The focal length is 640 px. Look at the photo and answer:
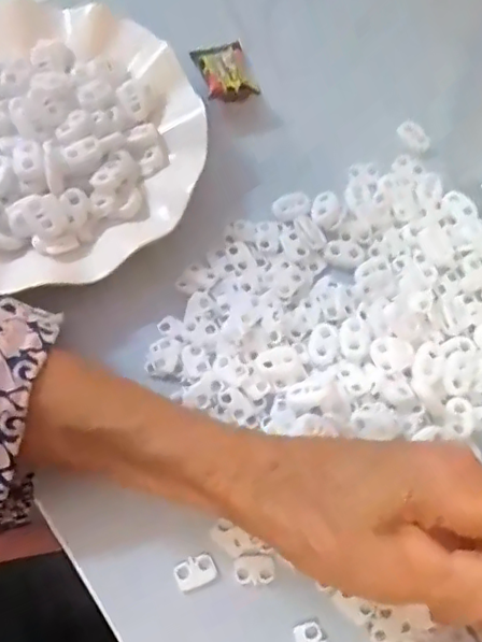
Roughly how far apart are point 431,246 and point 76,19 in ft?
0.812

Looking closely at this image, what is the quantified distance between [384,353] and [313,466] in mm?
109

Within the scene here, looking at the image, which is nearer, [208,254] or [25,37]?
[208,254]

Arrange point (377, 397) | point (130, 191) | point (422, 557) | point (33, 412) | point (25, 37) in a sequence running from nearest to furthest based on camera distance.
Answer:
1. point (422, 557)
2. point (33, 412)
3. point (377, 397)
4. point (130, 191)
5. point (25, 37)

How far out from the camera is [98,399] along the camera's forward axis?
259 millimetres

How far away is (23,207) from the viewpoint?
0.329 m

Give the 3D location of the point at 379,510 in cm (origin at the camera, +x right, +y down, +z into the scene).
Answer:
(4.7, 6.4, 21.3)

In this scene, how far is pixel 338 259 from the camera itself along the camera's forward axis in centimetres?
35.3

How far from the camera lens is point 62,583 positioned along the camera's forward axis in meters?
0.453

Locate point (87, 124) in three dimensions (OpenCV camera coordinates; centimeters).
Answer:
(-8.2, -10.4, 34.9)

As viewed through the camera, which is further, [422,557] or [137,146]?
[137,146]

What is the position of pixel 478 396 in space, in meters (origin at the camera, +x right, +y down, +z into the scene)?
(0.120, 0.038, 0.322)

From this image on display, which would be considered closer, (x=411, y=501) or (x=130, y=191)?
(x=411, y=501)

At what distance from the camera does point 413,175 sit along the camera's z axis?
1.246ft

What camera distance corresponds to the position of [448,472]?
0.700ft

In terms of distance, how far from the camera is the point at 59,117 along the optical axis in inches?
13.61

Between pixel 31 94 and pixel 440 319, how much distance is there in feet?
0.820

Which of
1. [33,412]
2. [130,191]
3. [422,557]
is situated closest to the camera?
[422,557]

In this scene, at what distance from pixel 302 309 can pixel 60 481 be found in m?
0.148

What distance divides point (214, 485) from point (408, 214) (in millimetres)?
201

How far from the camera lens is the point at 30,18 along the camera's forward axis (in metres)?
0.395

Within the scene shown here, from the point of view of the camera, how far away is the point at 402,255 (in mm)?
355

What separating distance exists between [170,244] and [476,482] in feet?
0.635
